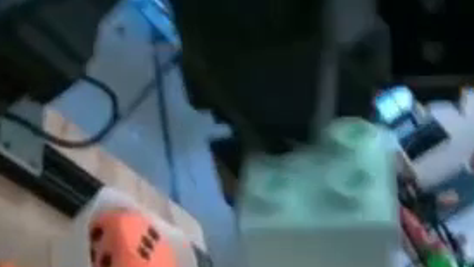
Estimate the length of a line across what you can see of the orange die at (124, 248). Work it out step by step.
Actual span ≈ 7.4 cm
Edge pixels: (92, 261), (160, 235)
Apparent span = √((160 - 92)² + (261 - 235)²) = 73 px
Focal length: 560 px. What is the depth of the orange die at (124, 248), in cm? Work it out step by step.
Depth = focal length × actual span / apparent span = 560 × 7.4 / 73 = 56.8 cm
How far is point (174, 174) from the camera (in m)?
2.977
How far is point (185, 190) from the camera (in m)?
2.970
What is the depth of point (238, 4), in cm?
15.4
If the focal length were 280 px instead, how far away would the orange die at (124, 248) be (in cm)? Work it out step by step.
Depth = focal length × actual span / apparent span = 280 × 7.4 / 73 = 28.4 cm
